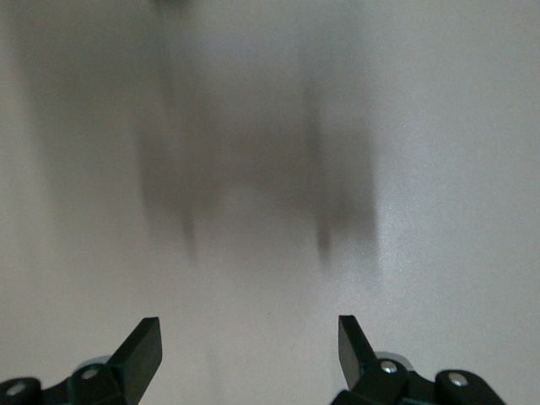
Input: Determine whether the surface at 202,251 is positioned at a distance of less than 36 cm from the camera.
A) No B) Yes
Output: B) Yes
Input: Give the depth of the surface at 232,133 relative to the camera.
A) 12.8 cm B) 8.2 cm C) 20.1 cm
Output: C) 20.1 cm
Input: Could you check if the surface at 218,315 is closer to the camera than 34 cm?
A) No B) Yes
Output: B) Yes
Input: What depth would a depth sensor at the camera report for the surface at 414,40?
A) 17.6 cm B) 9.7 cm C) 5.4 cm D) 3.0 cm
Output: A) 17.6 cm
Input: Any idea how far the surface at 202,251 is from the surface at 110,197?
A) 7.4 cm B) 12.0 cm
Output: A) 7.4 cm
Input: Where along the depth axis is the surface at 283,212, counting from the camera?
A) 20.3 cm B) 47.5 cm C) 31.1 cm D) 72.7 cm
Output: A) 20.3 cm
